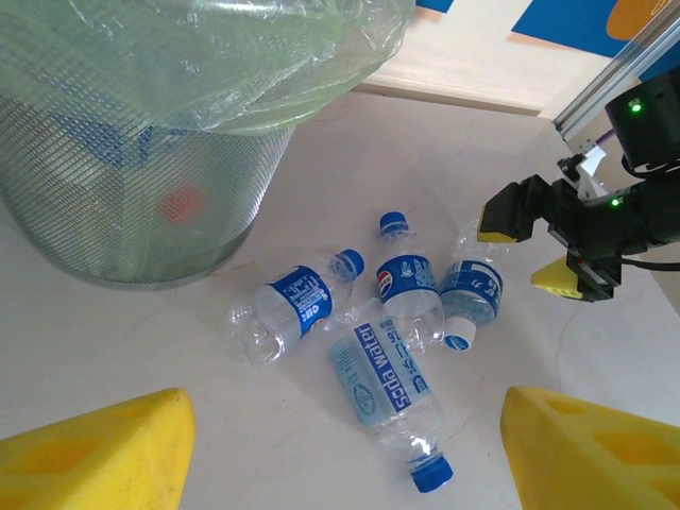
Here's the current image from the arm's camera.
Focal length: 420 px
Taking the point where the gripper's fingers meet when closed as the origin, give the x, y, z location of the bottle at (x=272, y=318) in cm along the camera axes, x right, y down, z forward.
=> -5.5, 1.6, 23.8
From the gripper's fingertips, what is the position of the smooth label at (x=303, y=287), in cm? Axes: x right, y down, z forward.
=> -3.3, -0.7, 26.2
